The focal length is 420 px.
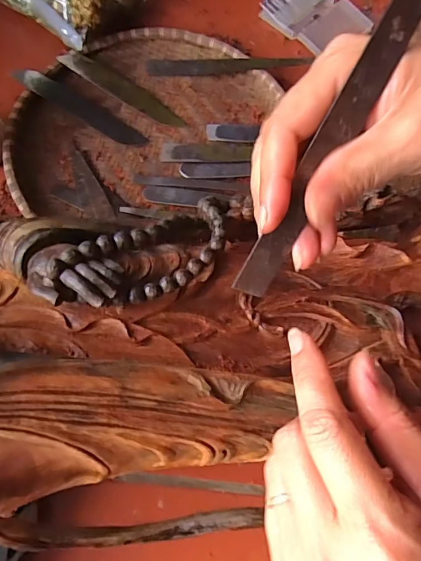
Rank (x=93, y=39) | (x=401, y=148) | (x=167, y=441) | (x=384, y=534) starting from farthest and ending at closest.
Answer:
1. (x=93, y=39)
2. (x=167, y=441)
3. (x=401, y=148)
4. (x=384, y=534)

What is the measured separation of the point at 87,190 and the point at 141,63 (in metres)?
0.203

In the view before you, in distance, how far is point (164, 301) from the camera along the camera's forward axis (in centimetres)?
22.5

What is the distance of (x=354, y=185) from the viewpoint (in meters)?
0.168

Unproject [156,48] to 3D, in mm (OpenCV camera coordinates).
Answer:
(-74, -314, 554)

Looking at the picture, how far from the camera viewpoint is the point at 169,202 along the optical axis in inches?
19.09

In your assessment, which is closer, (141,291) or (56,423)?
(56,423)

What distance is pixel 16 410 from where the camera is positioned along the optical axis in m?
0.179

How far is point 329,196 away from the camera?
16.4 centimetres

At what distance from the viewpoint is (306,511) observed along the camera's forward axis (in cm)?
15.9

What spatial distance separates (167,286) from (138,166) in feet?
1.069

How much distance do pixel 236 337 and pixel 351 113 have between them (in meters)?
0.124

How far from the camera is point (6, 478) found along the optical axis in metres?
0.188

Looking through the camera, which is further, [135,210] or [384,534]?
[135,210]

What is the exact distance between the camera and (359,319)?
0.253 meters

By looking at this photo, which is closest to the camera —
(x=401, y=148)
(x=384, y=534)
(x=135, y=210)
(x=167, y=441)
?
(x=384, y=534)

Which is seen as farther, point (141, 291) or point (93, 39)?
point (93, 39)

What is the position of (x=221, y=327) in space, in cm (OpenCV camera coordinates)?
(0.5, 2.5, 22.9)

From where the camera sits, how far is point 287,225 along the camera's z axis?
7.58 inches

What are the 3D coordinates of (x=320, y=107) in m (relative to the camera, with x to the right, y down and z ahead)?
(0.044, -0.071, 0.171)

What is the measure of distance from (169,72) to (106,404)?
0.487m

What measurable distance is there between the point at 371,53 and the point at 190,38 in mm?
463

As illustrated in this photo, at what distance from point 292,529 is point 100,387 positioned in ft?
0.319
